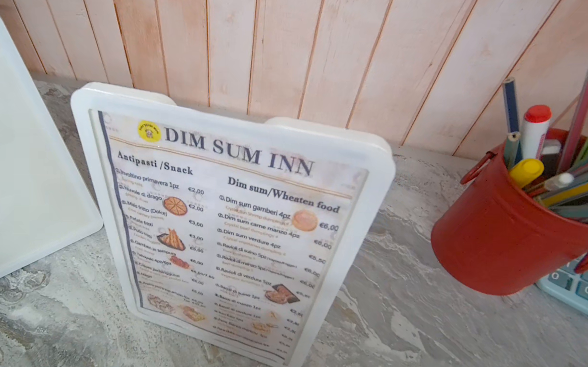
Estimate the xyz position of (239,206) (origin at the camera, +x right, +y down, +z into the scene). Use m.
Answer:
(-0.032, 0.012, 0.184)

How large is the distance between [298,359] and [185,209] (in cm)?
16.3

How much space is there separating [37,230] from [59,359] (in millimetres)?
127

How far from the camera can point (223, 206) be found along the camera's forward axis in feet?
0.607

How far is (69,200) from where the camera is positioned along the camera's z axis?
297 mm

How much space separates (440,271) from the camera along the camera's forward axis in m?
0.380

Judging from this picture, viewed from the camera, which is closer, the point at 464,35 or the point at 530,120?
the point at 530,120

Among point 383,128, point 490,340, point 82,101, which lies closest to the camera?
point 82,101

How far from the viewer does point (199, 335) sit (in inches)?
11.10

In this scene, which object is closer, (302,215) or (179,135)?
(179,135)

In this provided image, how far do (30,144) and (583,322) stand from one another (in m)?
0.537

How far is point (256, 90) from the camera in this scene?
0.487 m

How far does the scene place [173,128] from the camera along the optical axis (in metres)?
0.159

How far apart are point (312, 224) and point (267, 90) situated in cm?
33.9

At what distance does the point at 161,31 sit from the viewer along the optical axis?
43.6cm

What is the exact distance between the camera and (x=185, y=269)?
0.739 ft

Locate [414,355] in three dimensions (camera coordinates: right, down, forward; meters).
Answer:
(0.105, 0.148, 0.320)

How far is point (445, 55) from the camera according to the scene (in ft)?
1.430

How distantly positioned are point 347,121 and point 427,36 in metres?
0.128

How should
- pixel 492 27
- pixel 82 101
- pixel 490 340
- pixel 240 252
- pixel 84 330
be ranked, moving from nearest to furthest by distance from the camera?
1. pixel 82 101
2. pixel 240 252
3. pixel 84 330
4. pixel 490 340
5. pixel 492 27

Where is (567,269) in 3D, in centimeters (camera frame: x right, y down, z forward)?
(25.5, 8.1, 38.5)

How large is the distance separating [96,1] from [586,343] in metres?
0.647

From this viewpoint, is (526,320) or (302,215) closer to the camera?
(302,215)
